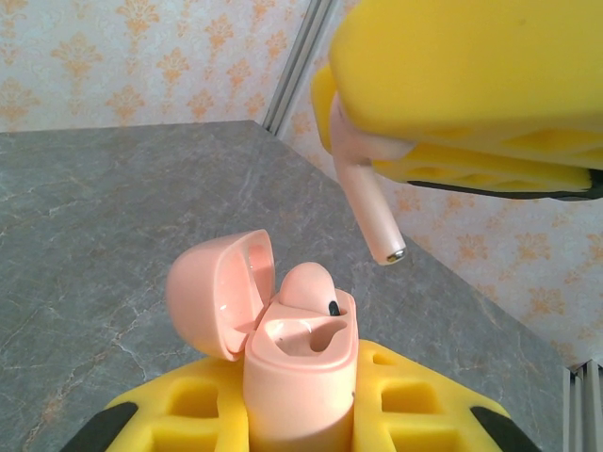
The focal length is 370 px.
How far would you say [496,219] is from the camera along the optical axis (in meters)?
0.62

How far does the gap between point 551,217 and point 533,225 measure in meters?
0.03

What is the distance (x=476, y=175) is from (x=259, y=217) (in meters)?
0.45

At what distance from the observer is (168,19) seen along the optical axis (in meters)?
0.52

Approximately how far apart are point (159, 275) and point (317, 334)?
1.082ft

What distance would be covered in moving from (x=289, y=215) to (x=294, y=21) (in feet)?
1.31

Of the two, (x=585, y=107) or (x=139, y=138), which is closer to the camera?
(x=585, y=107)

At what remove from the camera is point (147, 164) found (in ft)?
1.67

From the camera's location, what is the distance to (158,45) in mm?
531

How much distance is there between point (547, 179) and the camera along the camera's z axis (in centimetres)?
7.9

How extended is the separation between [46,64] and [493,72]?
1.772 ft

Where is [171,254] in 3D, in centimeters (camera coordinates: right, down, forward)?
(-13.5, 3.0, 40.0)

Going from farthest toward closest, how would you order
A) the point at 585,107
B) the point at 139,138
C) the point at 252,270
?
the point at 139,138 → the point at 252,270 → the point at 585,107

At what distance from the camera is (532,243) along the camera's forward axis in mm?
599

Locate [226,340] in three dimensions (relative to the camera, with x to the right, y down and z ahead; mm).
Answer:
(-12, 20, 65)

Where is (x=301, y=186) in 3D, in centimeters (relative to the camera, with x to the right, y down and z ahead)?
(0.7, -7.0, 64.7)

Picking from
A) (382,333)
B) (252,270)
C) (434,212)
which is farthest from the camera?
(434,212)

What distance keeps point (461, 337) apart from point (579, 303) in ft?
0.81

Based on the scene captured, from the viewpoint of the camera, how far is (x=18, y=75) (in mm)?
425

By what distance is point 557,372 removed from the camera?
52.5cm

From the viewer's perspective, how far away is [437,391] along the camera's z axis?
0.07 metres

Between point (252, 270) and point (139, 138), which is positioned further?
point (139, 138)

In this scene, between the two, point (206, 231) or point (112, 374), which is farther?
point (206, 231)
